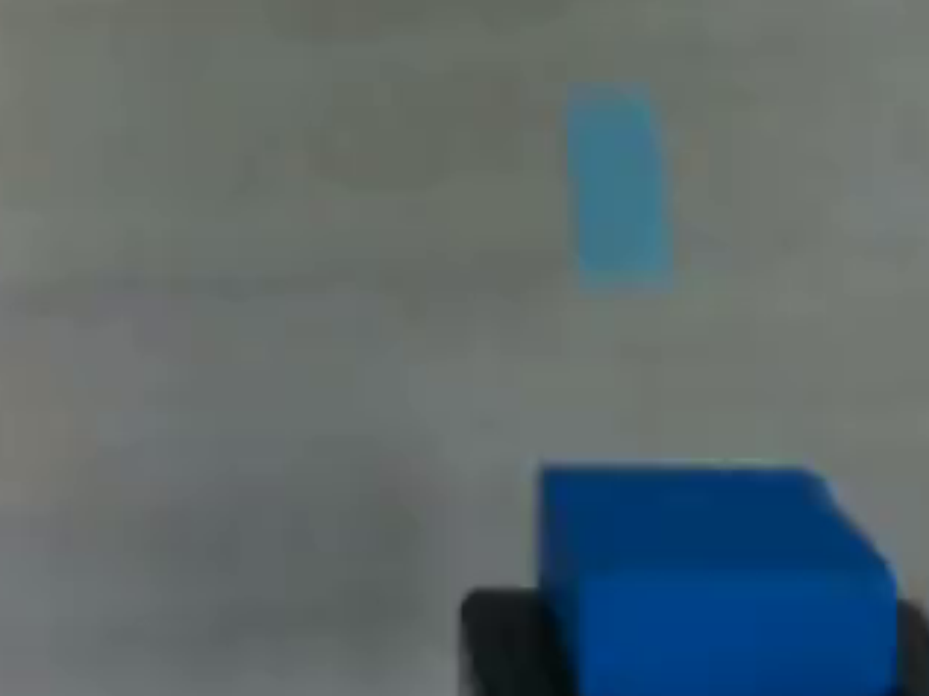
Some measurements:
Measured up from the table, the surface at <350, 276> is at 0.0 inches.
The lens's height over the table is 7.9 inches.
